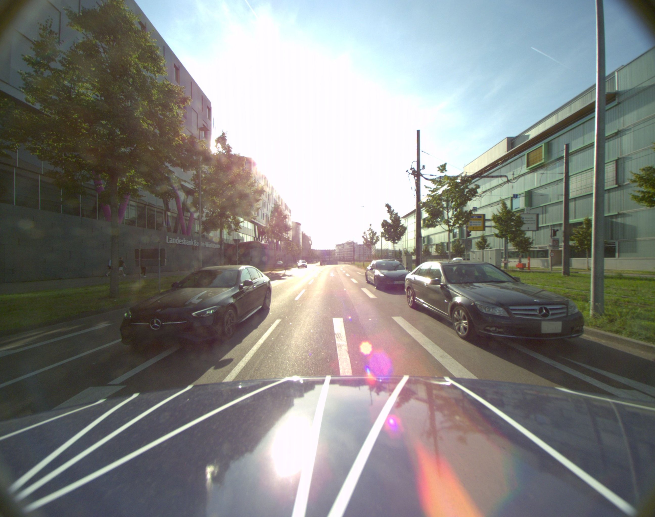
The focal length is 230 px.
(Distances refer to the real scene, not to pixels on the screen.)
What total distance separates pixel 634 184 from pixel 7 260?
3523cm

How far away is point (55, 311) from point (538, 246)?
192 ft

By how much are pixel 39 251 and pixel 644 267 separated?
193ft

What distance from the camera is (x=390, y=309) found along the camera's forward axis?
743 cm

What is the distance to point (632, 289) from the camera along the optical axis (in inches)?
421

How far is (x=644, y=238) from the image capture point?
2763cm

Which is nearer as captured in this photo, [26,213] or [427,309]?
[427,309]

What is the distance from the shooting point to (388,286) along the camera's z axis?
1060 centimetres

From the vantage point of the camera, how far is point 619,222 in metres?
30.1

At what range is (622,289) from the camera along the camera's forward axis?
10.5 metres

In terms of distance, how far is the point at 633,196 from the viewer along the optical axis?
37.8ft

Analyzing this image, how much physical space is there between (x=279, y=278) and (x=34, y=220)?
16772 mm

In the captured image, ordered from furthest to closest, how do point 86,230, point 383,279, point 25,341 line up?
point 86,230 → point 383,279 → point 25,341

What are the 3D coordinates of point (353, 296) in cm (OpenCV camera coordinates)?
(109, 156, 1015)

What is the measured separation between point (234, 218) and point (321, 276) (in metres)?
9.58

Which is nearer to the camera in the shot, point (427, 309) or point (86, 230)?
point (427, 309)

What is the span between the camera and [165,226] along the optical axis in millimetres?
31314

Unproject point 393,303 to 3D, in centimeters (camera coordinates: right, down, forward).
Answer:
(235, 154, 842)

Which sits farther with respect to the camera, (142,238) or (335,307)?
(142,238)

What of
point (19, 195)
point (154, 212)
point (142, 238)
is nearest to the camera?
point (19, 195)

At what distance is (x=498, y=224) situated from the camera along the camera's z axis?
21.2 meters

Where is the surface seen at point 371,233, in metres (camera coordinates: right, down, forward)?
(6.29, -4.04, 33.52)

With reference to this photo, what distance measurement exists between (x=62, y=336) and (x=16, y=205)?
760 inches
